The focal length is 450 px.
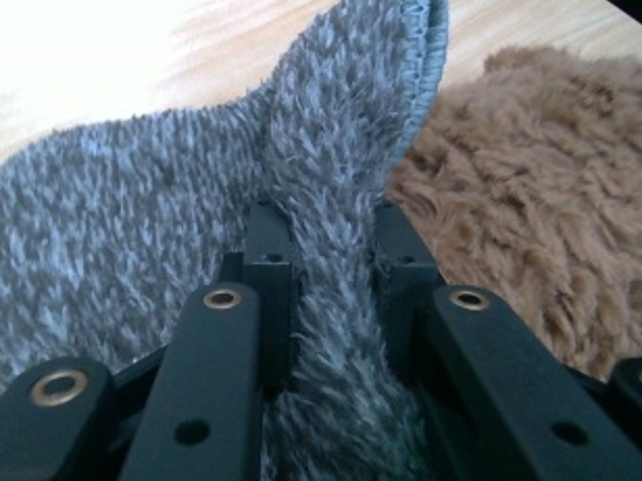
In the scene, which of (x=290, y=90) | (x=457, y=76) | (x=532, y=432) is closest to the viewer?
(x=532, y=432)

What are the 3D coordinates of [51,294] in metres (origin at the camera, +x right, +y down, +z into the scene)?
(-0.071, 0.014, 0.114)

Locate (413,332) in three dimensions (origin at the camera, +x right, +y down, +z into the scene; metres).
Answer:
(0.016, 0.016, 0.082)

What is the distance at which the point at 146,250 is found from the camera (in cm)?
12.1

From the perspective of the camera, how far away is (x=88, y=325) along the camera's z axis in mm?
113

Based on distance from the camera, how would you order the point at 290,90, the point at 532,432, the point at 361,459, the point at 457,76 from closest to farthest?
1. the point at 532,432
2. the point at 361,459
3. the point at 290,90
4. the point at 457,76

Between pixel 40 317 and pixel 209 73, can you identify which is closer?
pixel 40 317

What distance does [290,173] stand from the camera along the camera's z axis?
96 millimetres

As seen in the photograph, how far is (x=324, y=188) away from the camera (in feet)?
0.311

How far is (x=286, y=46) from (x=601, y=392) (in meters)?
0.283

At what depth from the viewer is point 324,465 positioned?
77 millimetres

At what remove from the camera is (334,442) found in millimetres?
76

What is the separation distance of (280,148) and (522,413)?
68mm

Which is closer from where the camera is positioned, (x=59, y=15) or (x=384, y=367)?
(x=384, y=367)

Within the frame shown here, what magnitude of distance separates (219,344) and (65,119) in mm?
233

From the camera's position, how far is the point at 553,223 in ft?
0.470

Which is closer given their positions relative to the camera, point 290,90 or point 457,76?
point 290,90

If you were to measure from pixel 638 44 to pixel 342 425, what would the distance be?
0.424 m

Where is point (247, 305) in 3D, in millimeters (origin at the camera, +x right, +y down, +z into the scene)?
(-12, 10, 73)

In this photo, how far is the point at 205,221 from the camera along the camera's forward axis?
12.4cm

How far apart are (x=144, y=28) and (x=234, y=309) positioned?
0.908ft

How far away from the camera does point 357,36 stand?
0.359ft

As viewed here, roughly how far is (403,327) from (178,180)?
0.083 meters
